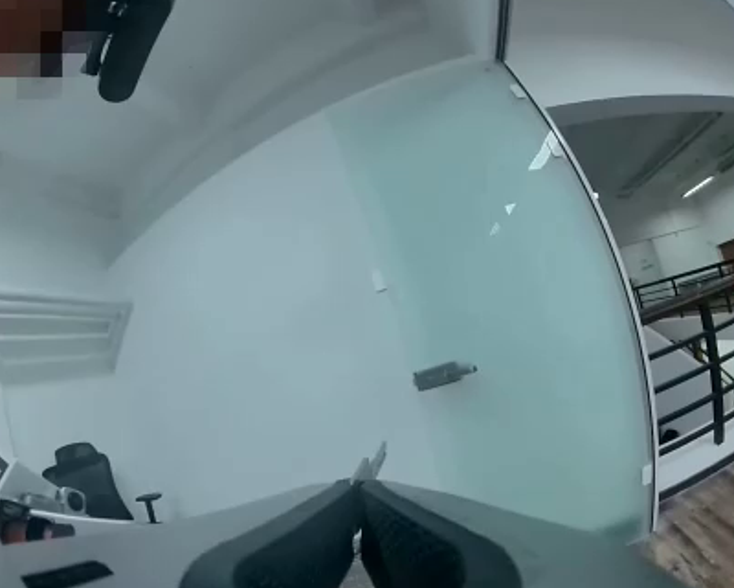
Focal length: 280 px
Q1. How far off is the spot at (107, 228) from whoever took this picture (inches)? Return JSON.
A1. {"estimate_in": 74.3}

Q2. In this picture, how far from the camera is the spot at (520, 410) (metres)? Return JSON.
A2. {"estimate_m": 0.862}

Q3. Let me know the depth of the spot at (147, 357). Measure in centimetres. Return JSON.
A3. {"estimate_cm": 148.4}

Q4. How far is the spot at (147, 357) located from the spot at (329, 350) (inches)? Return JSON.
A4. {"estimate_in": 52.8}

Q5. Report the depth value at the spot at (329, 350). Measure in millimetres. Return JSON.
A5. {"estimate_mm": 1129}

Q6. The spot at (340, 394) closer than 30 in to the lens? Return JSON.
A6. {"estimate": false}

